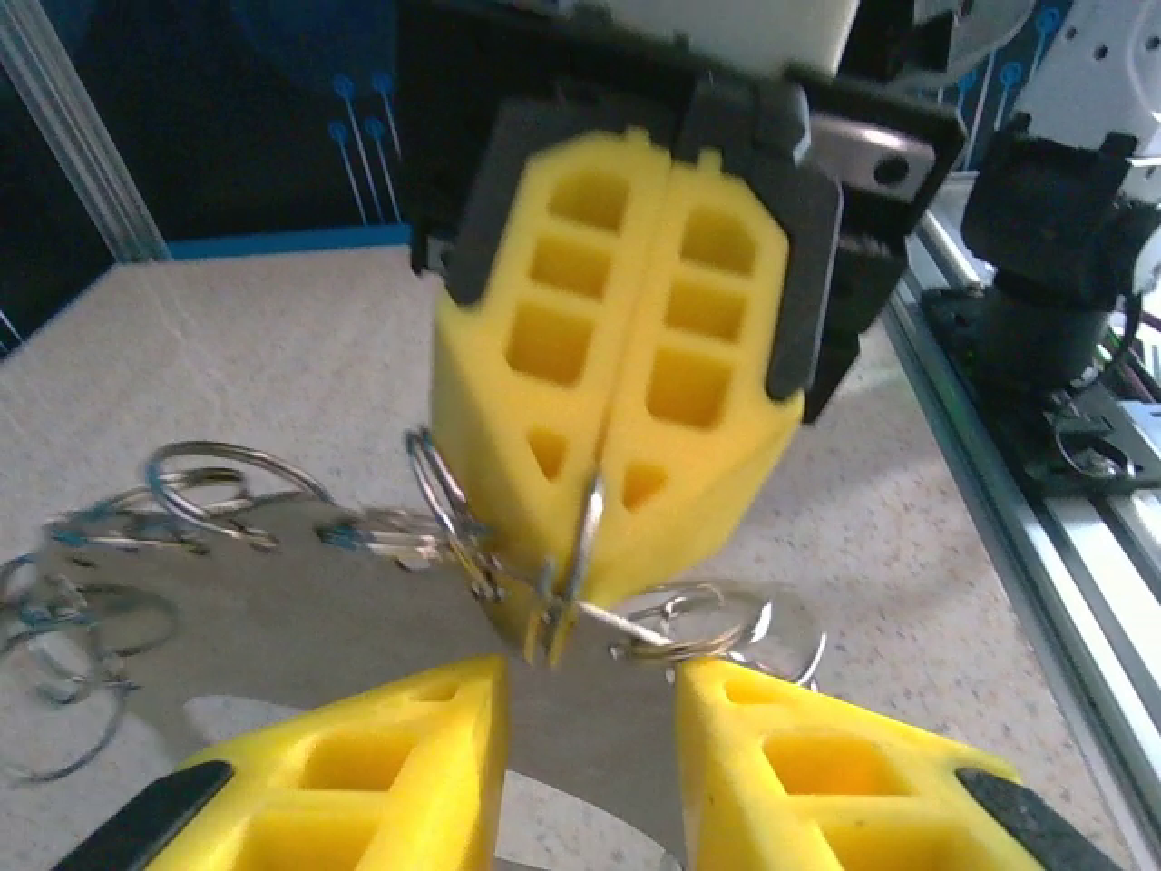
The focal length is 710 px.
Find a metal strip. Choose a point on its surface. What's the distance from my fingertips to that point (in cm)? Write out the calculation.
Where the fingertips would meet: pixel (589, 694), depth ≈ 9.3 cm
Metal strip: pixel (33, 58), depth ≈ 62.6 cm
Forward = object depth - fingertip depth = 62.6 - 9.3 = 53.3 cm
Right of the fingertips ≈ -49.0 cm
Down from the fingertips ≈ -37.0 cm
Distance = sqrt(forward^2 + right^2 + down^2) = sqrt(53.3^2 + (-49.0)^2 + (-37.0)^2) = 81.3 cm
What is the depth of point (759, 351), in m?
0.093
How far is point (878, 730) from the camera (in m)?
0.070
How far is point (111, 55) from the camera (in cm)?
64.3
